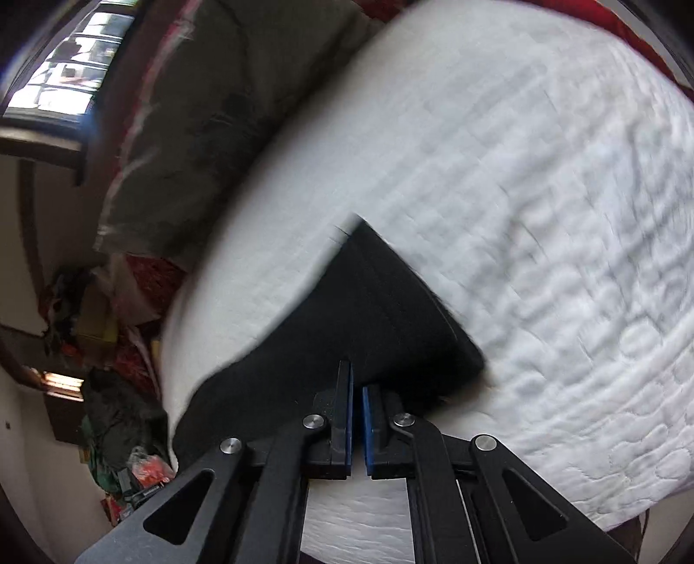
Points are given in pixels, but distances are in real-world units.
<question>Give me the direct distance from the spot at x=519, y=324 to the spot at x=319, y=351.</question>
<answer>Around 12.5 cm</answer>
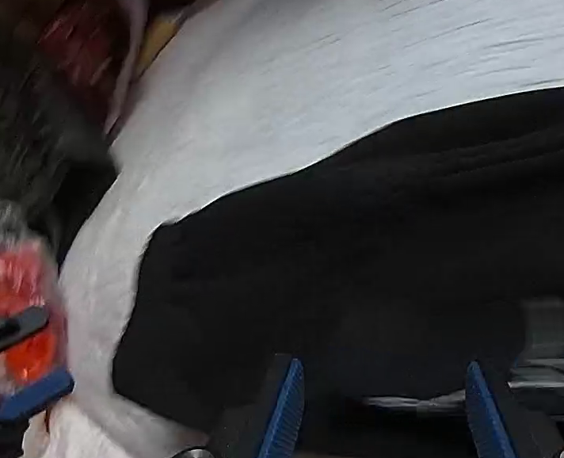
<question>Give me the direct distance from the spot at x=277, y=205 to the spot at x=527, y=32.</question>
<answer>Around 16.0 cm</answer>
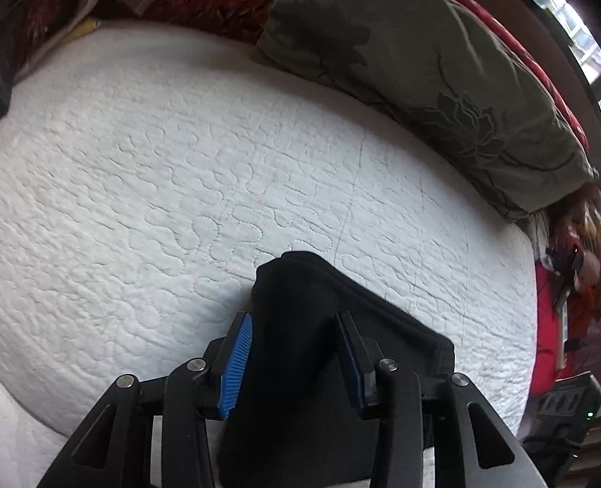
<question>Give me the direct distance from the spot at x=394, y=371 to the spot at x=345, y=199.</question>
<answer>Around 19.3 cm</answer>
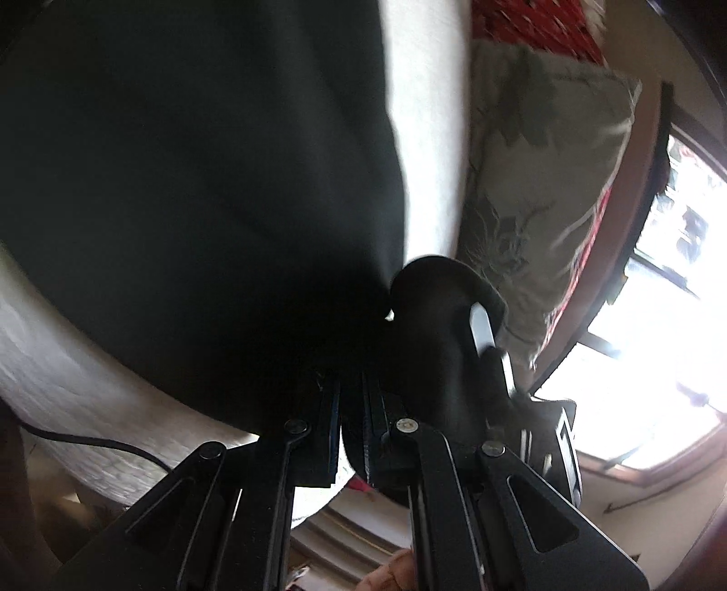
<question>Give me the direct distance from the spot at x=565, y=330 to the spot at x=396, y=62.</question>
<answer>Around 123.4 cm</answer>
